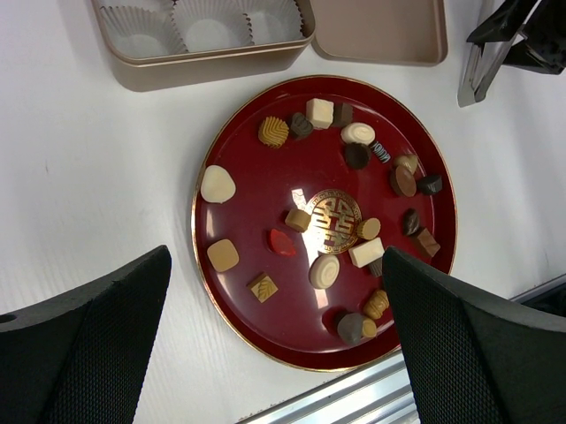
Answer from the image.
To look directly at the lid located at [384, 31], should a person facing the camera head-on turn left or right? Answer: left
If the gripper moved sideways into the lid located at [384, 31], which side of the gripper, right or left, would trail behind the contact, as the camera sees it? Answer: left
